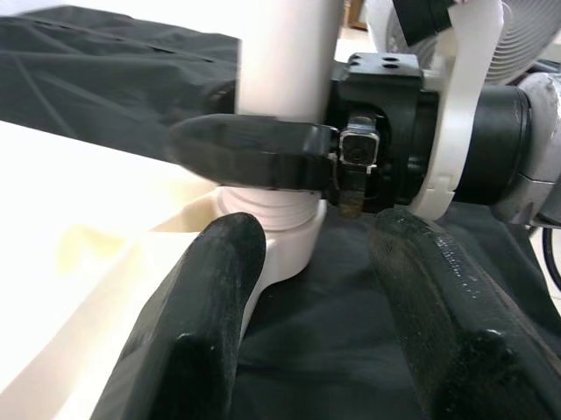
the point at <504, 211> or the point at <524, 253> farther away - The point at <524, 253>.
